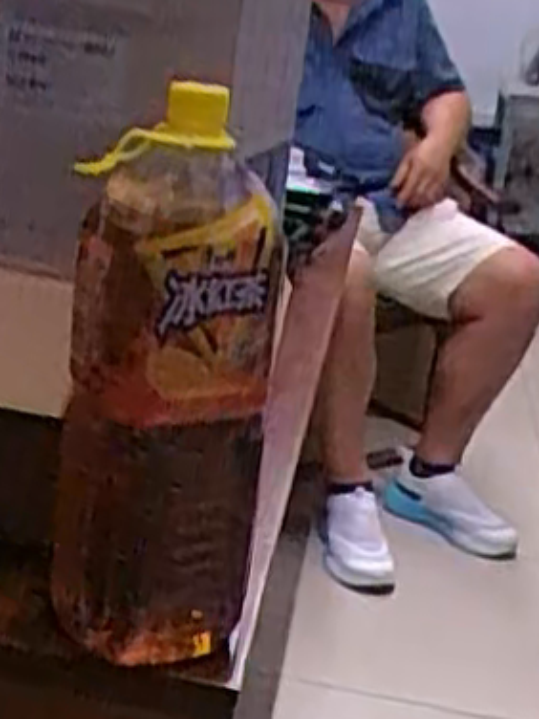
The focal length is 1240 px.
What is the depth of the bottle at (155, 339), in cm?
66.4
